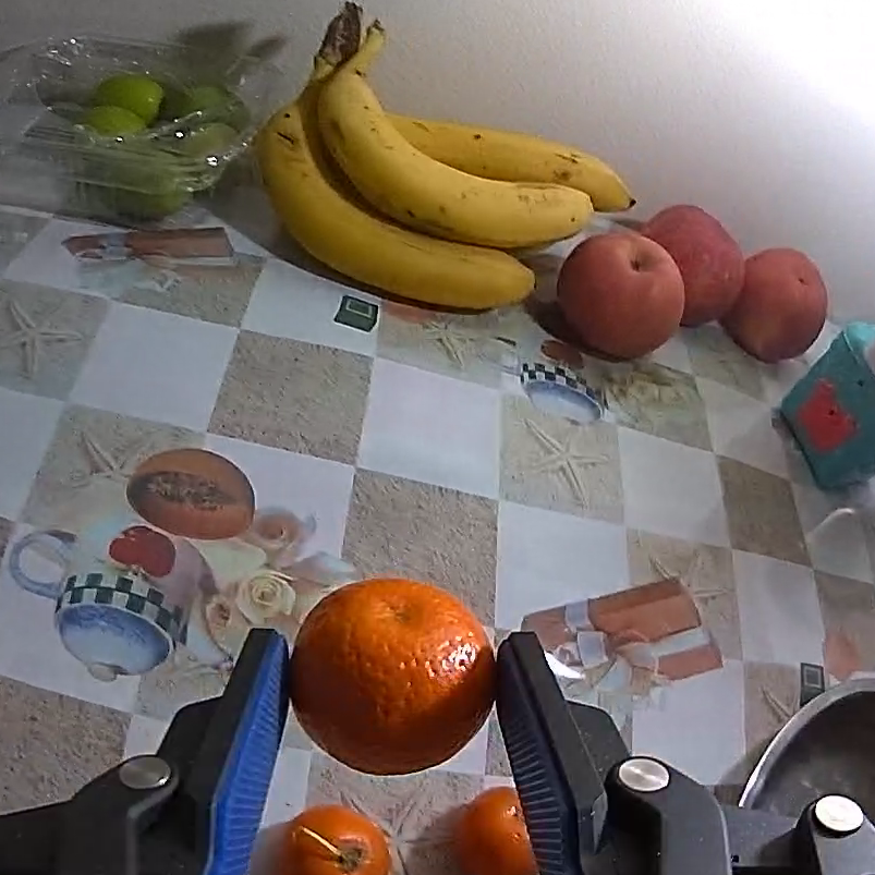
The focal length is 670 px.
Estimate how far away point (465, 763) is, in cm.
23.9
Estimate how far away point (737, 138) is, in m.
0.390
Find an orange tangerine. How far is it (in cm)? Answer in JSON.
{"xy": [392, 675], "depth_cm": 10.5}
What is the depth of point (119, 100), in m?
0.361
